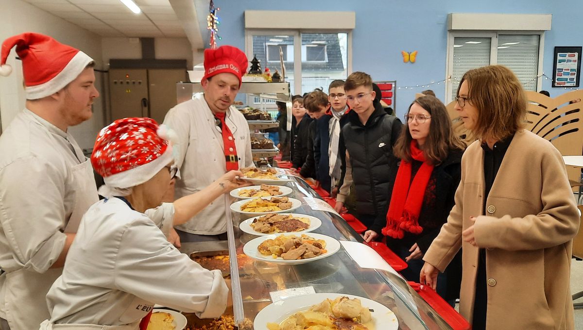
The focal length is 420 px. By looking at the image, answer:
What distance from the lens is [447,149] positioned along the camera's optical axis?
2.53m

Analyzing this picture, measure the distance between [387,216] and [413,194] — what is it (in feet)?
1.00

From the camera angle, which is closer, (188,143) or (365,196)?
(188,143)

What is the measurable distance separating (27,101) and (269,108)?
6.38 m

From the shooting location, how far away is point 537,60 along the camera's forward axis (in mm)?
10266

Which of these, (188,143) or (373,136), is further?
(373,136)

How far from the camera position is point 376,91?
132 inches

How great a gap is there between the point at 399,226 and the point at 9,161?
2.11 meters

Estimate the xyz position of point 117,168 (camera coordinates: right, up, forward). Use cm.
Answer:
(-54, -1, 129)

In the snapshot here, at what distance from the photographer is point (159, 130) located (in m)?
1.41

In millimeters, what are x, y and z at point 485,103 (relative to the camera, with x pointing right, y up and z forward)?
(807, 258, 1733)

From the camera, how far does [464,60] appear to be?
10.3m

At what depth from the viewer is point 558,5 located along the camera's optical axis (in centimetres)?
1019

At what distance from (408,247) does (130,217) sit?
202 cm

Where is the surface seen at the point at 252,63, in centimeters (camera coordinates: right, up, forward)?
(-45, 118, 486)

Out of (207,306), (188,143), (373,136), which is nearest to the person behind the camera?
(207,306)

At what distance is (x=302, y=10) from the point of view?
968cm

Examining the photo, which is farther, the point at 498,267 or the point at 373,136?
the point at 373,136

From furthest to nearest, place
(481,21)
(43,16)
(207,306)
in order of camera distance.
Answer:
(481,21), (43,16), (207,306)

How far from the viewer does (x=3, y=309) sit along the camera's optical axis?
1605mm

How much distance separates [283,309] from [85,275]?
591 mm

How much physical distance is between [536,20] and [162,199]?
11121mm

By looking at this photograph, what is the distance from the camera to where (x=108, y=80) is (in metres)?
10.1
